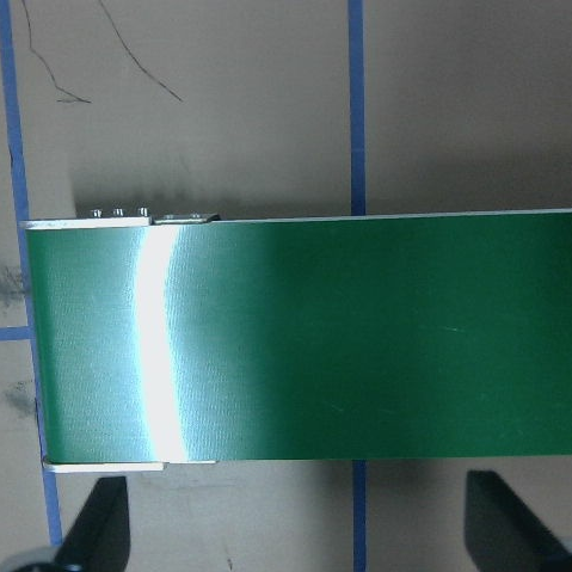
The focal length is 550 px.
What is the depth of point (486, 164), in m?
0.387
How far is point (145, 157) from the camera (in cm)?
39.6
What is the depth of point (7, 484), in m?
0.438
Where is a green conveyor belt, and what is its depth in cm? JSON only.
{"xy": [459, 334], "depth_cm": 33.7}
